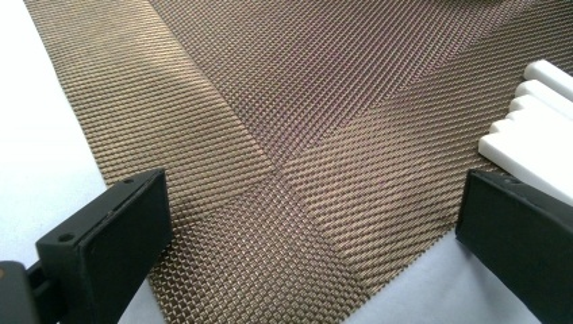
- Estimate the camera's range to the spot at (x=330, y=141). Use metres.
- 0.111 metres
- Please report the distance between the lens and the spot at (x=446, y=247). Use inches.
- 3.6 inches
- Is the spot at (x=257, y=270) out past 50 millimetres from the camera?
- yes
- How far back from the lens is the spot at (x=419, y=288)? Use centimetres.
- 8.7 centimetres
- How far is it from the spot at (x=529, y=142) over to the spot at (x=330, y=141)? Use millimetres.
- 68 millimetres
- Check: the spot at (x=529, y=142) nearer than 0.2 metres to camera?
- yes
